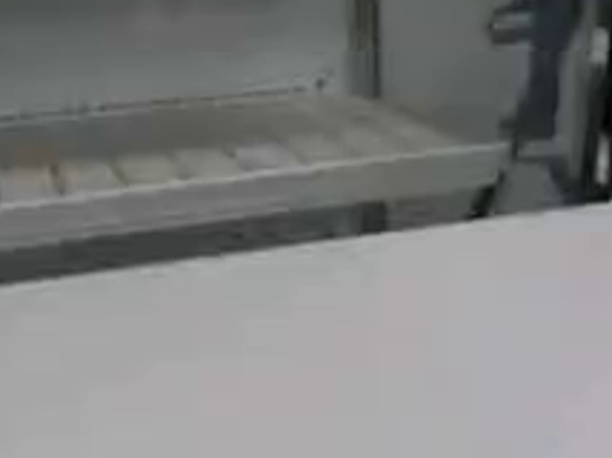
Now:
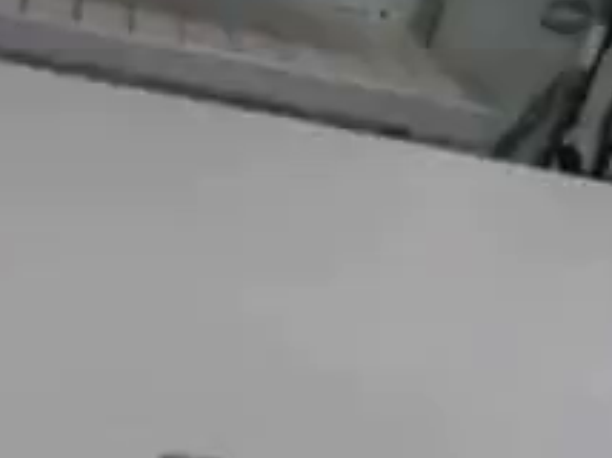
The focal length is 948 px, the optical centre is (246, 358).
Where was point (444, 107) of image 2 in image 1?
[443, 160]
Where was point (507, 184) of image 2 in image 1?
out of view
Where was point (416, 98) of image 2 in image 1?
[408, 161]
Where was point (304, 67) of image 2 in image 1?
[270, 167]
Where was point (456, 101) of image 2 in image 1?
[451, 149]
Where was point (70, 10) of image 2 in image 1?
out of view
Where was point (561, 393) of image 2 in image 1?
out of view
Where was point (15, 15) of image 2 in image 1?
out of view
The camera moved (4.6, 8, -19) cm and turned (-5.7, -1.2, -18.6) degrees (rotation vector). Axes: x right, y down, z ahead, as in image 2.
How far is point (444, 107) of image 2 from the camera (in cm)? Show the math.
Same point in image 1: (443, 160)
Lens distortion: small
With the camera's turn undone = (443, 160) rotated by (5.7, 1.2, 18.6) degrees = (538, 139)
Shift in x = 538 - 444 = 94 px
Pixels from centre = 538 - 246 = 292 px
Depth = (focal length * move right - pixels from centre * move ahead) / shift = (948 * 4.6 - 292 * (-19)) / 94 = (4360.8 - (-5548)) / 94 = 9908.8 / 94 = 105.4 cm
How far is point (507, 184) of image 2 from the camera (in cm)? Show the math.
Same point in image 1: out of view, so can't triangulate
Depth by eye ~ 64.8 cm
